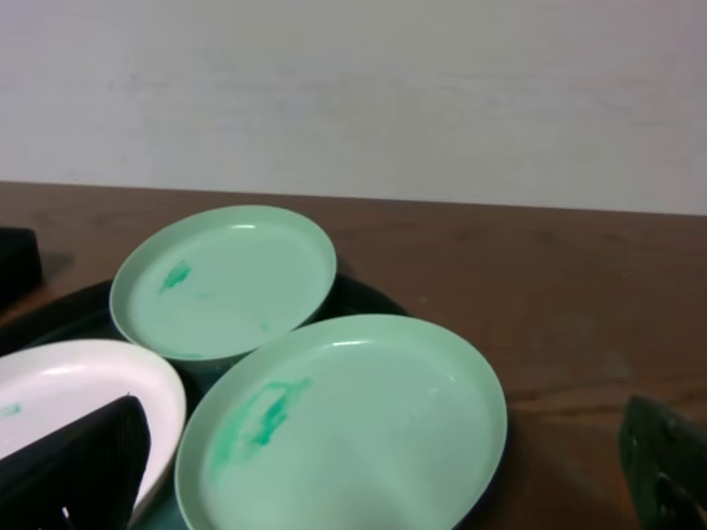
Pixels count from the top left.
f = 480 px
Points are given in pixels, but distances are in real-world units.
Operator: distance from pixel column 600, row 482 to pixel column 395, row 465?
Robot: 4.5 in
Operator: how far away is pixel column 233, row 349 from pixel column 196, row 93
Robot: 14.7 in
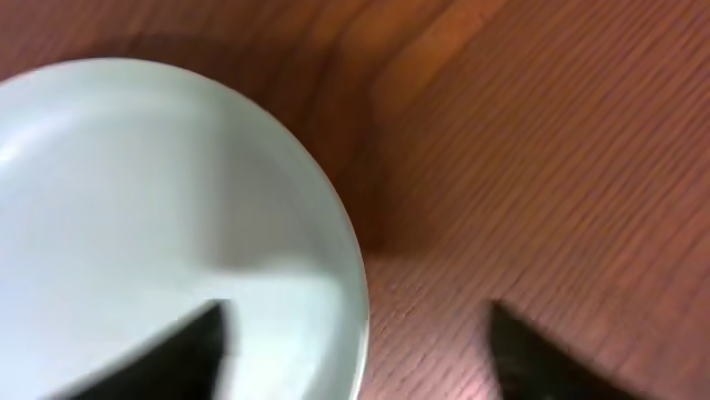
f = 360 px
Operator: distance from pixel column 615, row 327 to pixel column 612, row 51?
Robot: 4.4 in
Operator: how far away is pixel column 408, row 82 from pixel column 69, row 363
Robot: 7.3 in
